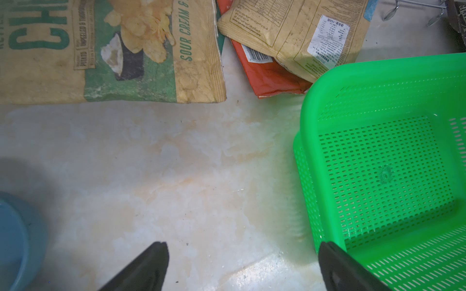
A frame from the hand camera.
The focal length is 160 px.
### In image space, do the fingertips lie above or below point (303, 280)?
above

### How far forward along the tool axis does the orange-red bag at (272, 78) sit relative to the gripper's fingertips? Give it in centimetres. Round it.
20 centimetres

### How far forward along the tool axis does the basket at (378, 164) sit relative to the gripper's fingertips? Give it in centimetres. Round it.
17 centimetres

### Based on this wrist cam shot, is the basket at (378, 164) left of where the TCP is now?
no

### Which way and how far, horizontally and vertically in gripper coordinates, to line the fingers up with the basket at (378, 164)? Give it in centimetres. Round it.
right: 23 centimetres, then down: 5 centimetres

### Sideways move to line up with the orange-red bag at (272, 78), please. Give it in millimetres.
right: 51 millimetres

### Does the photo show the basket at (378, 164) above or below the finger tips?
above

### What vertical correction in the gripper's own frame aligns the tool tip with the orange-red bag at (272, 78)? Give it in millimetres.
up: 72 millimetres

